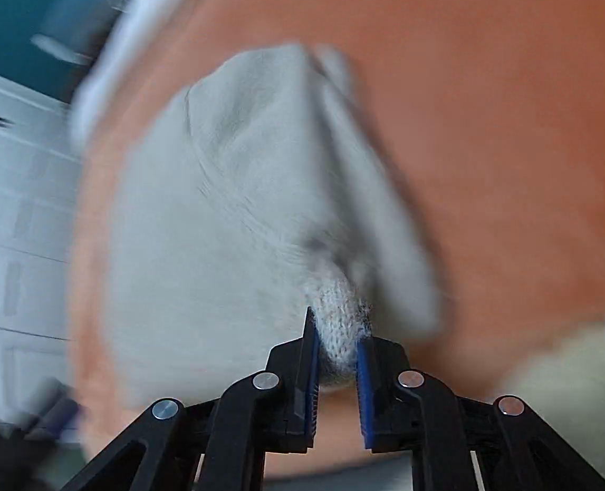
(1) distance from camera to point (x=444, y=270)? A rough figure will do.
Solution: 0.14 m
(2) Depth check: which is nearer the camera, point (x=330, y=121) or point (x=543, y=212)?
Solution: point (x=543, y=212)
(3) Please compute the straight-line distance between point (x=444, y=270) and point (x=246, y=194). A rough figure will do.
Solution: 0.11 m
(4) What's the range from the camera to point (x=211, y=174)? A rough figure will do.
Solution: 0.20 m
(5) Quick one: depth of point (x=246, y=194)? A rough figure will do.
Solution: 0.18 m
